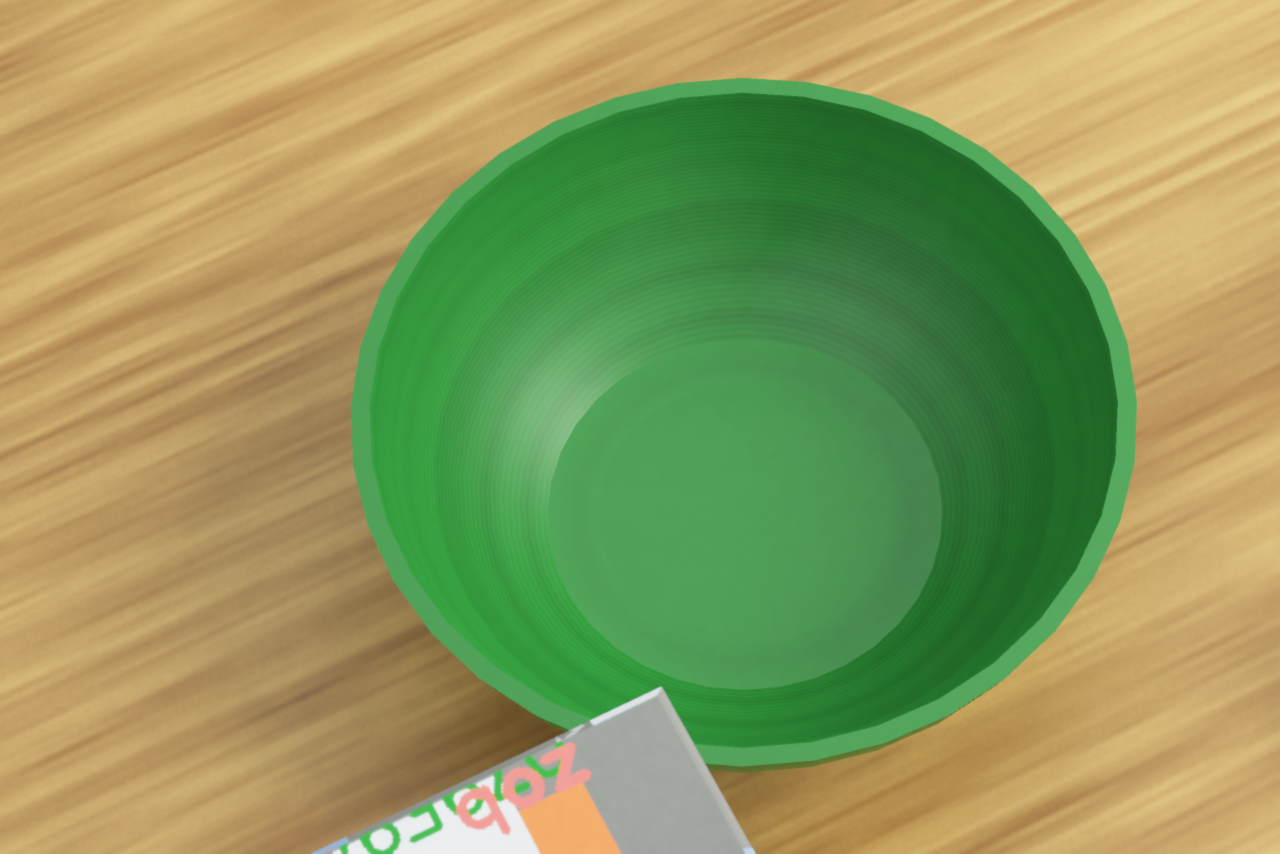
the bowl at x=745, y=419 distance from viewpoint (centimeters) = 59.5
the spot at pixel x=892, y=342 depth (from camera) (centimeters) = 59.6
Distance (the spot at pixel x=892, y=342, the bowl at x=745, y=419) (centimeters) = 2.8
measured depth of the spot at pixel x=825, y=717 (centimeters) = 55.8
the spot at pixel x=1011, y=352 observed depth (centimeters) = 58.1
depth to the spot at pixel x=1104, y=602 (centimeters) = 58.1
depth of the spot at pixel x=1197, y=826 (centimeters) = 56.1
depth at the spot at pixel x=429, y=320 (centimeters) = 57.6
